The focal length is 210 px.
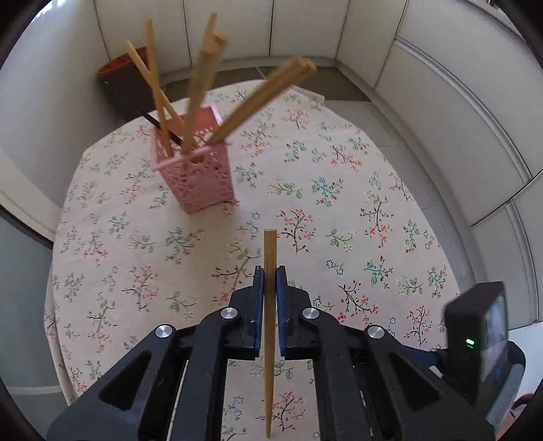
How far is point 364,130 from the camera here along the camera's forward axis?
740 millimetres

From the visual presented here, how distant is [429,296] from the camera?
0.218 metres

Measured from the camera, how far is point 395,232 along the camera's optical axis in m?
0.258

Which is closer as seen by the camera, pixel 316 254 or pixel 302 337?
pixel 302 337

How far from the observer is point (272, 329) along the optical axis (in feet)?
0.378

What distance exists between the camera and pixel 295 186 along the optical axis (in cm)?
27.8

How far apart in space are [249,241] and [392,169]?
26.6 cm

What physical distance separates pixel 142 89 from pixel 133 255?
75.4cm

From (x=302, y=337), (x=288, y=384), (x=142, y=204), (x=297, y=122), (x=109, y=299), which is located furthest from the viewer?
(x=297, y=122)

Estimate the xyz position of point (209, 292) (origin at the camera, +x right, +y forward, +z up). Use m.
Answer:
(-0.069, 0.213, -0.077)

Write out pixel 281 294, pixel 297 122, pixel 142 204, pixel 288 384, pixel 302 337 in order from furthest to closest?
pixel 297 122
pixel 142 204
pixel 288 384
pixel 281 294
pixel 302 337

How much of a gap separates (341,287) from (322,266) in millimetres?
34

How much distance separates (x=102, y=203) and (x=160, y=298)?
7.40 inches

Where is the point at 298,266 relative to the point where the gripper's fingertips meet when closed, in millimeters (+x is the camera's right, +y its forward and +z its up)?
(30, 102, -15)

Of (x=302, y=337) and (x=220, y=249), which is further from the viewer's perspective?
(x=220, y=249)

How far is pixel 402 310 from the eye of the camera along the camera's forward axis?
212 millimetres

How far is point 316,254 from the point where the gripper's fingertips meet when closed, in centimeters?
12.1

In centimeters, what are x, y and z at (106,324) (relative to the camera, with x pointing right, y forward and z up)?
(-21.1, 17.9, -13.0)

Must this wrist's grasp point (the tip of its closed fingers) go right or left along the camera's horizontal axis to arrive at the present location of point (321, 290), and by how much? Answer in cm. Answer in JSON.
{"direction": "right", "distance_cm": 5.5}

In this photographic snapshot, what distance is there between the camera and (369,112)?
80.8 centimetres

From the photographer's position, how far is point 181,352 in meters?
0.062

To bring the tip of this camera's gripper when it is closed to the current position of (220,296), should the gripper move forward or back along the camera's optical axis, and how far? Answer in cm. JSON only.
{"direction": "forward", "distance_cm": 8.2}

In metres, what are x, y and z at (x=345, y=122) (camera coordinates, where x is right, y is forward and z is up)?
(0.141, 0.353, 0.191)

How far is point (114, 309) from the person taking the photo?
0.622ft

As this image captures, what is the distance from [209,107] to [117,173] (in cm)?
20.7

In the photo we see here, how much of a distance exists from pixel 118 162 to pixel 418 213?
506 mm

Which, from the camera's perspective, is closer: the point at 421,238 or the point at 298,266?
the point at 298,266
